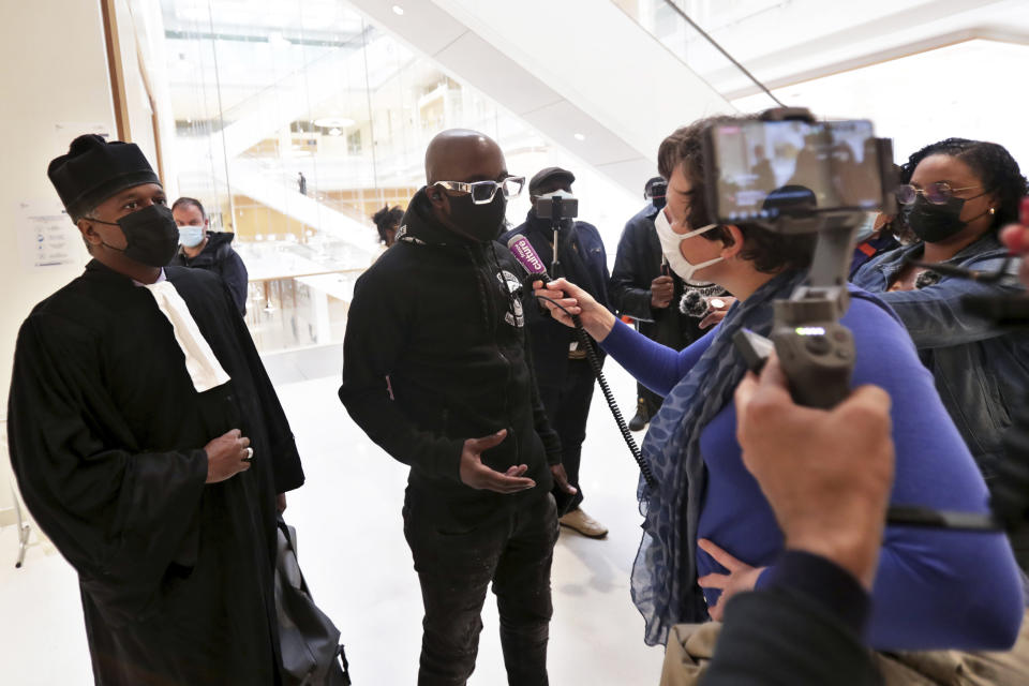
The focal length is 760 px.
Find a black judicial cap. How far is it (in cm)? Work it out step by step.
Position in the image: (98, 172)
Edges: (53, 183), (146, 159)
Size in the image = √((146 − 53)² + (183 − 159)²) = 96 px
Physical size ≈ 20.2 cm
Distance from the camera = focal length × physical size / size in the image = 760 × 20.2 / 96 = 159.9 cm
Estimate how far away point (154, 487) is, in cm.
147.7
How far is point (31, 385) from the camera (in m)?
1.443
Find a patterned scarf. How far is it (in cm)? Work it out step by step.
Position in the image: (686, 467)
Edges: (647, 644), (779, 274)
Size in the image = √((779 − 647)² + (644 − 274)²) = 393 px
Physical size ≈ 63.3 cm
Distance from the camera = focal length × physical size / size in the image = 760 × 63.3 / 393 = 122.4 cm
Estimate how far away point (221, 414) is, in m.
1.620
